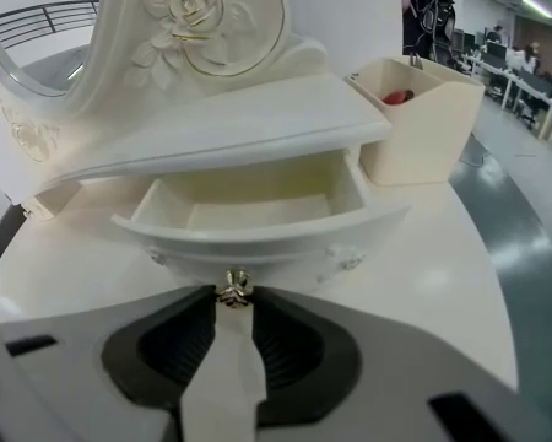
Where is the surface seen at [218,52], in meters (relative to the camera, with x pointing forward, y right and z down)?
(0.143, -0.054, -0.178)

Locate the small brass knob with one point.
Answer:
[234, 289]

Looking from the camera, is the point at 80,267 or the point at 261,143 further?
the point at 80,267

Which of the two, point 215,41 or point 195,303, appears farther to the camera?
point 215,41

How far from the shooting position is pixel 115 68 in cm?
12.8

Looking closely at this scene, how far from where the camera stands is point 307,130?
0.096 m

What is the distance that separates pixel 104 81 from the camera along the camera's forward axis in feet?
0.448

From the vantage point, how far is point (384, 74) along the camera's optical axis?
0.596 ft

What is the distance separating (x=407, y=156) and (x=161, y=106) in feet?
0.972

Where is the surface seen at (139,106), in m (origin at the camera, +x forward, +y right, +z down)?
(0.183, -0.186, -0.158)

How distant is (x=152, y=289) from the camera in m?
0.151

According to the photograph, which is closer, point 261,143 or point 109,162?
point 261,143

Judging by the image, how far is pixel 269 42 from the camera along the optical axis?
139 millimetres

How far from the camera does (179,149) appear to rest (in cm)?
10.9

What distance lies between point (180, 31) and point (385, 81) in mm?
247

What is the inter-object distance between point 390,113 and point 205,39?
18.8cm

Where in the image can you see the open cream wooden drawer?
(282, 241)

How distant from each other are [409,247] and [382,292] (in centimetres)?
4.8

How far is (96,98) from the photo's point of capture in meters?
0.153
